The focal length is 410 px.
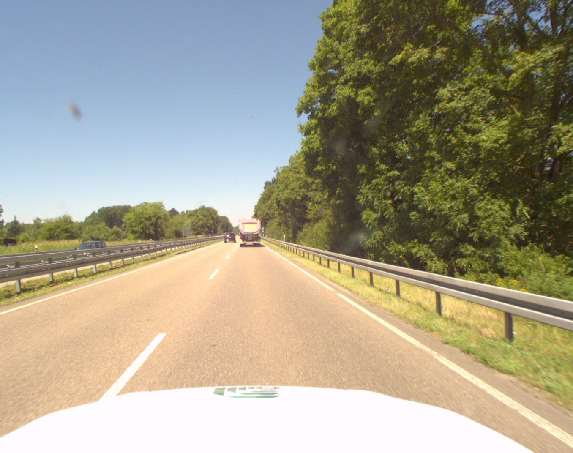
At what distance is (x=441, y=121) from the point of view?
41.9 ft

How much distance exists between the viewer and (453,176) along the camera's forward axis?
41.6 ft

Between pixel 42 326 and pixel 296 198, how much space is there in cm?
4500

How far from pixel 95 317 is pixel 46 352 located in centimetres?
242

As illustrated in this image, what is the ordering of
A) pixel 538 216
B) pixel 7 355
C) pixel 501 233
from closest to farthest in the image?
pixel 7 355
pixel 501 233
pixel 538 216

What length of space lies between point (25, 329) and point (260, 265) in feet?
45.6

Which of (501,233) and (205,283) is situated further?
(205,283)

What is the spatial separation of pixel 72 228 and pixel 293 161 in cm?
3533

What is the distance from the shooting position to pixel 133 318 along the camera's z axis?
7.41 m

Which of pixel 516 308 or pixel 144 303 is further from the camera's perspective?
pixel 144 303

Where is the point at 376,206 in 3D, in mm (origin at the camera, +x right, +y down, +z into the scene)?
(3864, -869, 18687)

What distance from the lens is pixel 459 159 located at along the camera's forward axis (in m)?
12.6

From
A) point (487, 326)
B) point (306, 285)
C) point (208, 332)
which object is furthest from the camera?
point (306, 285)

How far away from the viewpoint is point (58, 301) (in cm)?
910

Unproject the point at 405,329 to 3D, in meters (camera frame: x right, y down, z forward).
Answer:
(1.84, 1.62, 6.76)

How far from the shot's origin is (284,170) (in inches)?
2040

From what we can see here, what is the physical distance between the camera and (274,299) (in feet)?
31.8

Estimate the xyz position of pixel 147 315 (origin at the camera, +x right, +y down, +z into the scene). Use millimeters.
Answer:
(-2712, 1715, 7679)

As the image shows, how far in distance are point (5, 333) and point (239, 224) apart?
40627mm

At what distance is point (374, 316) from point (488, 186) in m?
6.41

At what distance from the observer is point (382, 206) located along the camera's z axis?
18445 mm

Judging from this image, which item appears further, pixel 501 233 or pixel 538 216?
pixel 538 216

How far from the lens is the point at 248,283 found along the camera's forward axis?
1284 centimetres
